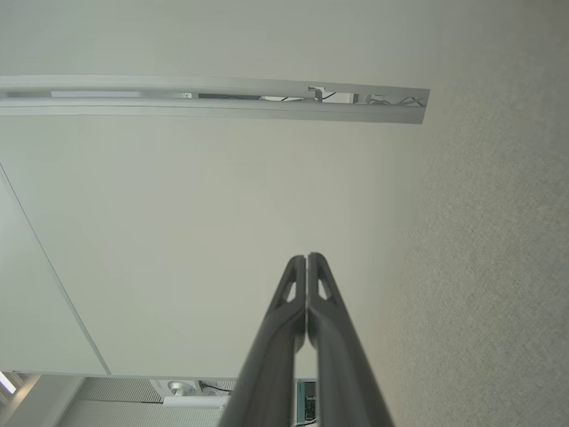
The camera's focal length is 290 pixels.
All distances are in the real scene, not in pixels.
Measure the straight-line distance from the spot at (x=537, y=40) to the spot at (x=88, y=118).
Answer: 824 mm
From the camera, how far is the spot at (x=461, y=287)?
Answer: 232 mm
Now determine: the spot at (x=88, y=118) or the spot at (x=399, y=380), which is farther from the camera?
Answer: the spot at (x=88, y=118)
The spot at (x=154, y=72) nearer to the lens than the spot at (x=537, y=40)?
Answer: no
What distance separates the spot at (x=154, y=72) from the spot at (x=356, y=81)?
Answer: 429 mm
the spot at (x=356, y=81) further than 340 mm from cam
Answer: yes
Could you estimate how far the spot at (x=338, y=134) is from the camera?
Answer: 680 mm
